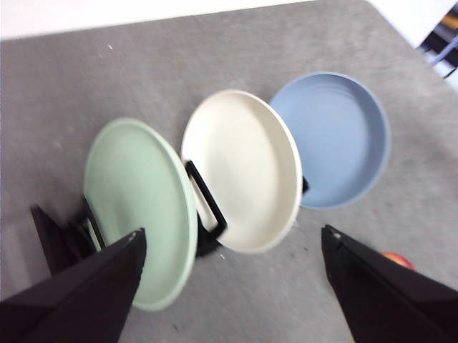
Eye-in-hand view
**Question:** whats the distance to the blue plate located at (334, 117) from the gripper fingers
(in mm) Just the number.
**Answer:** 390

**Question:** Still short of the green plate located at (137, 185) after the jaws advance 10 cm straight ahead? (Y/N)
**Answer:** Y.

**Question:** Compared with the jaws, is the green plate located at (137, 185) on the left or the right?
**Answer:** left

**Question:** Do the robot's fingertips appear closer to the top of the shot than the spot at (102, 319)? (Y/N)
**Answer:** Y.

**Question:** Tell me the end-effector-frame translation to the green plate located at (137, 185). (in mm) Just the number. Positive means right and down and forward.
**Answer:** (-112, 75, 234)

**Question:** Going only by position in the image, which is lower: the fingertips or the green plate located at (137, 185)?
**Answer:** The fingertips.

